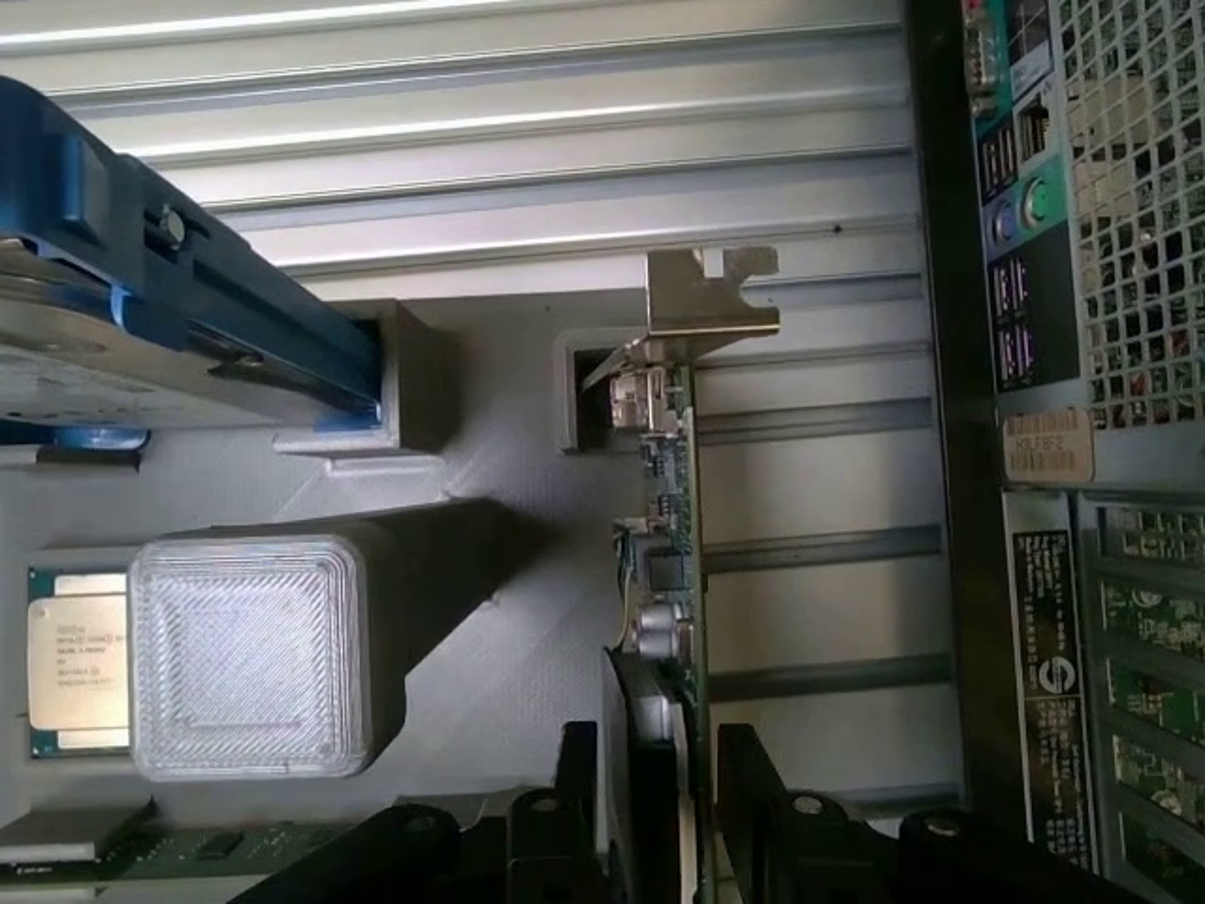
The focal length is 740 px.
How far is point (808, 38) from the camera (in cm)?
23.1
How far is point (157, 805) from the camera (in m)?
0.219
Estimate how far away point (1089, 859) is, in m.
0.204
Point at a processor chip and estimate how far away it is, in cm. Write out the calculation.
Position in the image: (78, 631)
Edges: (78, 596), (78, 737)
Size in the image = 737 − 596 = 141 px
Actual size ≈ 4.0 cm
Depth = focal length × actual size ÷ size in the image = 740 × 4.0 ÷ 141 = 21.0 cm
